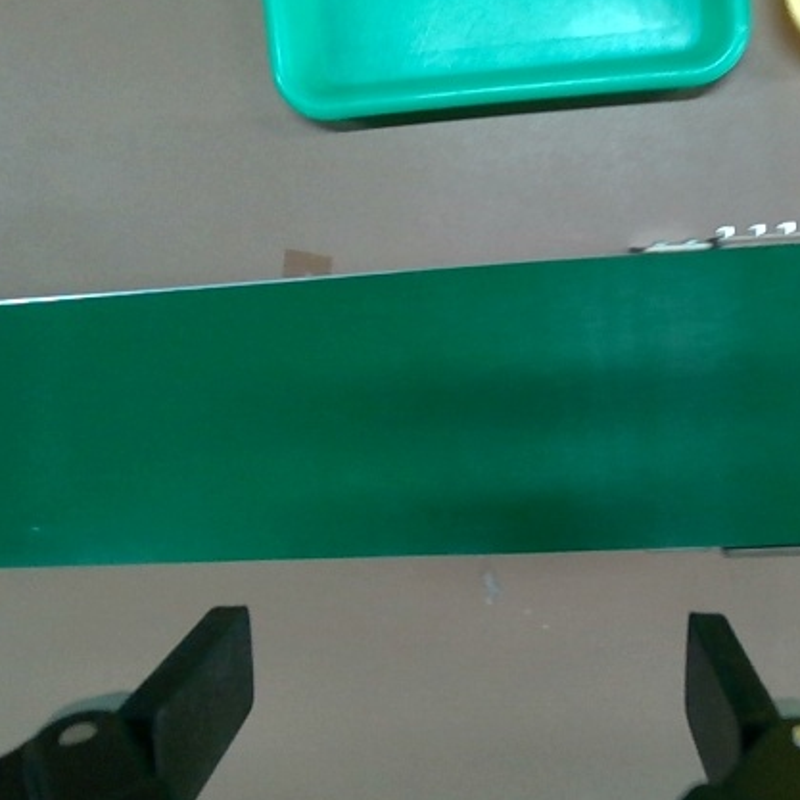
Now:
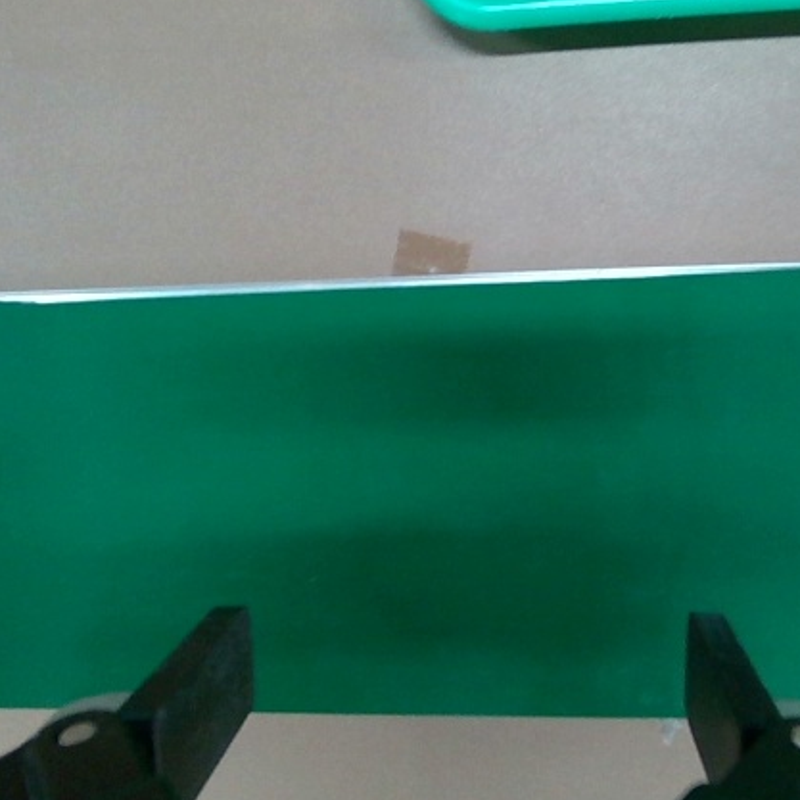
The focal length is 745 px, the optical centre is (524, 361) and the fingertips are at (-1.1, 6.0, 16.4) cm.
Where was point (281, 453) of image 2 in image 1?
[196, 395]
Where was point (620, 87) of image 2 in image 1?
[422, 150]
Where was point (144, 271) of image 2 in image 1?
[93, 281]
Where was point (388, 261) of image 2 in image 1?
[278, 270]
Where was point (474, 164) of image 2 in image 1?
[332, 203]
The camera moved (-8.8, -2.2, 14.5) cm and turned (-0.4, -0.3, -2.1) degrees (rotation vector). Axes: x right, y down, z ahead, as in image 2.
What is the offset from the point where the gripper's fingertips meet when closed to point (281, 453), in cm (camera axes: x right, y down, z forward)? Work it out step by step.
Match in image 1: (196, 395)
Lens distortion: small
With the camera's turn undone = (196, 395) rotated by (0.4, 0.3, 2.1) degrees = (200, 378)
Disparity in x = 200 − 281 = -81 px
Pixels from centre = 200 − 524 = -324 px
Depth = (focal length × move right − pixels from centre × move ahead) ÷ disparity = (745 × (-8.8) − (-324) × 14.5) ÷ (-81) = (-6556 − (-4698)) ÷ (-81) = -1858 ÷ (-81) = 22.9 cm
Right of the camera = (x − centre x) × depth ÷ focal length = (281 − 524) × 22.9 ÷ 745 = -7.5 cm
Down from the camera = (y − centre y) × depth ÷ focal length = (453 − 361) × 22.9 ÷ 745 = 2.8 cm
From the fingertips = (right, down, depth) − fingertips = (-7.5, 2.8, 22.9) − (-1.1, 6.0, 16.4) = (-6.4, -3.2, 6.5) cm
Between the fingers? no
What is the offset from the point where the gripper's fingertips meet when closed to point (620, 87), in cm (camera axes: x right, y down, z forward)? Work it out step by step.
Match in image 1: (422, 150)
Lens distortion: small
With the camera's turn undone = (422, 150) rotated by (0.4, 0.3, 2.1) degrees = (434, 141)
Disparity in x = 434 − 620 = -186 px
Pixels from centre = 434 − 524 = -90 px
Depth = (focal length × move right − pixels from centre × move ahead) ÷ disparity = (745 × (-8.8) − (-90) × 14.5) ÷ (-186) = (-6556 − (-1305)) ÷ (-186) = -5251 ÷ (-186) = 28.2 cm
Right of the camera = (x − centre x) × depth ÷ focal length = (620 − 524) × 28.2 ÷ 745 = 3.6 cm
Down from the camera = (y − centre y) × depth ÷ focal length = (87 − 361) × 28.2 ÷ 745 = -10.4 cm
From the fingertips = (right, down, depth) − fingertips = (3.6, -10.4, 28.2) − (-1.1, 6.0, 16.4) = (4.7, -16.4, 11.8) cm
Between the fingers? no
